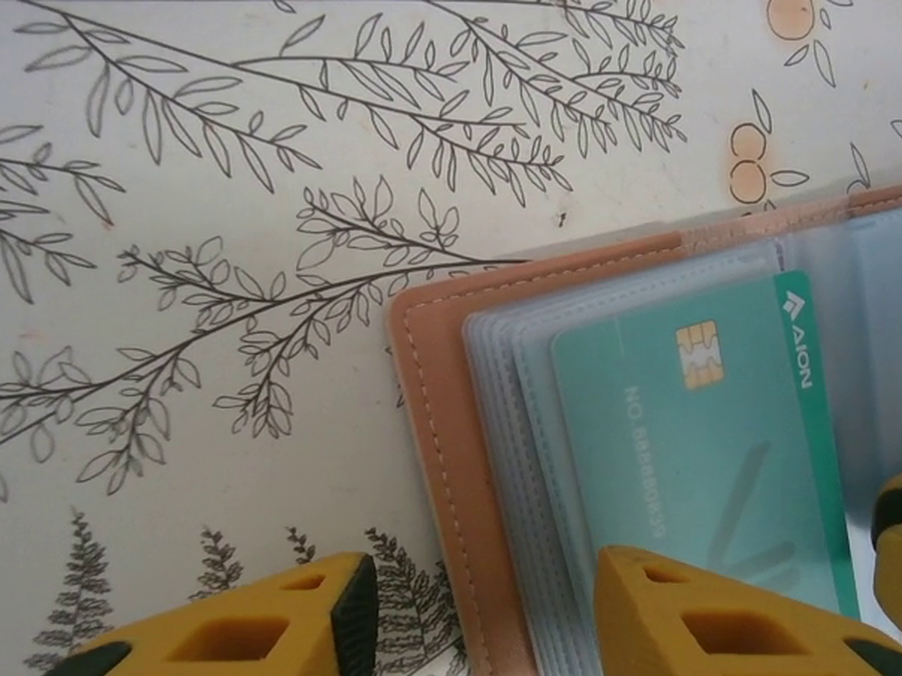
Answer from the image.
Find the left/right offset of the teal credit card at (696, 449) relative to the tips of the gripper.
1) right: 3.9cm
2) left: 3.9cm
Answer:
1
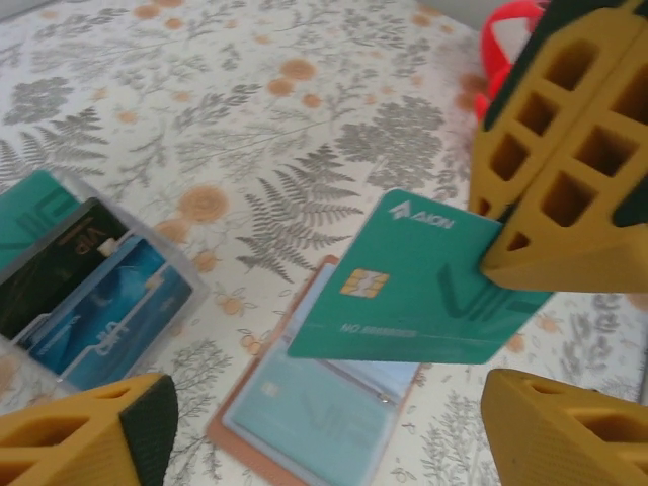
Find the left/right offset of the teal credit card at (425, 289) relative to the tips of the gripper.
1) right: 2.6cm
2) left: 2.6cm
Answer:
1
